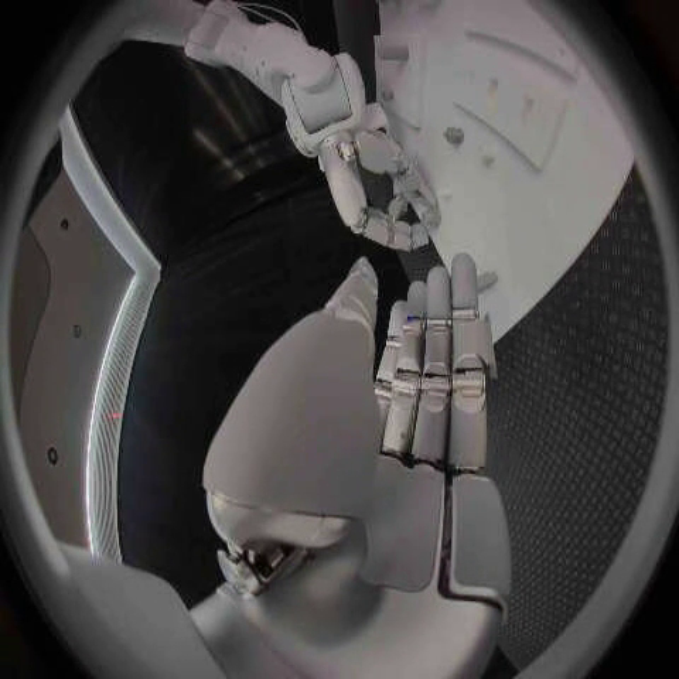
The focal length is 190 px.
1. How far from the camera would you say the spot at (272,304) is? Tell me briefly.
I'd say 97.2 cm.
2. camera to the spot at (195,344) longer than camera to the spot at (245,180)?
no
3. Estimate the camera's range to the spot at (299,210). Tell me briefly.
Around 132.9 cm.
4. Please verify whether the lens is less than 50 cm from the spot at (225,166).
no
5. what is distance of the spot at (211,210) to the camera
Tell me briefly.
Approximately 132.5 cm.
